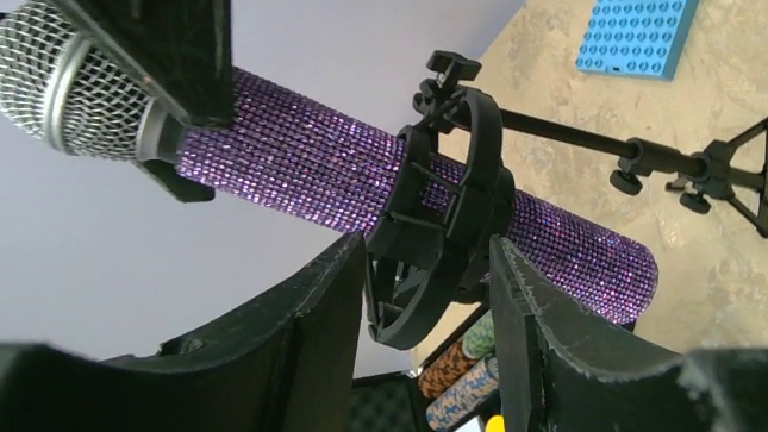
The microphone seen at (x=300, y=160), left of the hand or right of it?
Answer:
left
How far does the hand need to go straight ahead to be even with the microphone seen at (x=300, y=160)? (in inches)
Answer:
1.1
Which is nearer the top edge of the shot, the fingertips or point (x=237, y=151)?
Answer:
point (x=237, y=151)
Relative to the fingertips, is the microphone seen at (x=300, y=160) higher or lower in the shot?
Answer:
higher
